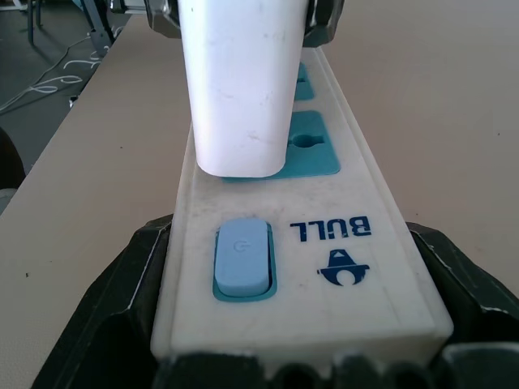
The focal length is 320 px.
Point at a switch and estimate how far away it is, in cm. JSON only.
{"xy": [240, 258], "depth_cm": 6.7}
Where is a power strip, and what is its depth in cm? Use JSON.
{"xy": [325, 244], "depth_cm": 7.3}
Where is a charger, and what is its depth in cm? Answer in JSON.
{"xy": [240, 89], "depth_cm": 6.9}
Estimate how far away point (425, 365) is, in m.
0.065
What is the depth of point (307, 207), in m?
0.080
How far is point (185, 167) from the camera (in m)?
0.093
